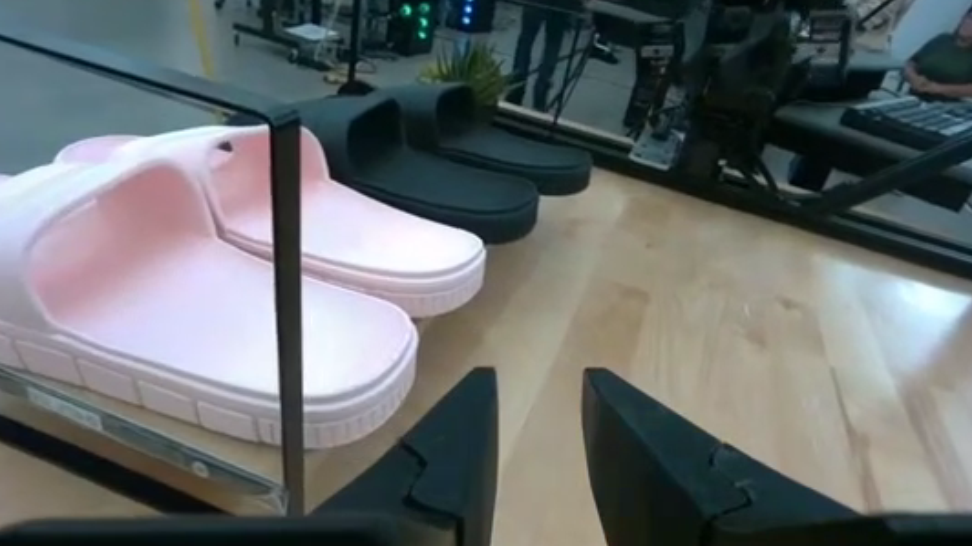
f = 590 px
**Question:** Work out how far the gripper fingertips are from the upright bar at 285,309. Say it as you would aloud.
**Answer:** four inches

**Question:** How much lateral travel brings the tool tip in line with the pink slides at 178,274? Say it as you would aloud.
**Answer:** left by six inches

**Question:** How far forward along the tool axis does the pink slides at 178,274 sit relative to the gripper's fingertips? Say it as you would aloud.
**Answer:** six inches

